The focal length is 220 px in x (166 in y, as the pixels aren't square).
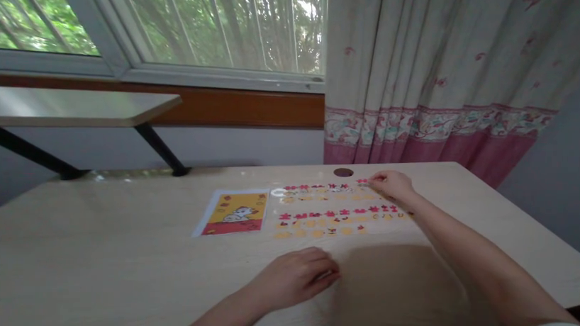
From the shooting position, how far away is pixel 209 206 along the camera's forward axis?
506 mm

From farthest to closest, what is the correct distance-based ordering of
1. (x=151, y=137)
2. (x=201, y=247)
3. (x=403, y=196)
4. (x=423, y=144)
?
1. (x=423, y=144)
2. (x=151, y=137)
3. (x=201, y=247)
4. (x=403, y=196)

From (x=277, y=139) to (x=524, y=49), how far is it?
923 mm

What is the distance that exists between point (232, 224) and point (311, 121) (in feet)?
1.803

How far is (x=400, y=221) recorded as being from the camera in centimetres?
37.9

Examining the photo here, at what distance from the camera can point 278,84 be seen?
31.13 inches

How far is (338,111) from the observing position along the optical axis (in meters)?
0.686

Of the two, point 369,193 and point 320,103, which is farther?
point 320,103

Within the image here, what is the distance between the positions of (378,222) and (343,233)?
77 millimetres

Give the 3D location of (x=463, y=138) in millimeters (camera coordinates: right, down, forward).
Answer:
(718, -147, 767)

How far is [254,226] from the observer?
0.430 metres

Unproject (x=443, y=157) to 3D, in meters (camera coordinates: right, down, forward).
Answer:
(0.658, -0.040, 0.816)

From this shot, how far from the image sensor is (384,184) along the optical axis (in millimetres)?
415

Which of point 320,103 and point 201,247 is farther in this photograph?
point 320,103

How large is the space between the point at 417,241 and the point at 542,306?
196 millimetres

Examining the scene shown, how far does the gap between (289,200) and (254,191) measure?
91mm

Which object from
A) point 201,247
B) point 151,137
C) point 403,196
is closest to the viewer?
point 403,196

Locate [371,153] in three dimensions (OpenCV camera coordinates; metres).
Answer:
(0.272, -0.048, 0.710)

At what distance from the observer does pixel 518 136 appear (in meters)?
0.711

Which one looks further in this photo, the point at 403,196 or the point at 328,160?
the point at 328,160

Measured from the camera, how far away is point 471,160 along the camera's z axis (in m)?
0.789

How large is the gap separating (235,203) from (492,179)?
1108 mm

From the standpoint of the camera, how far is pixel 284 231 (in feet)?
1.324
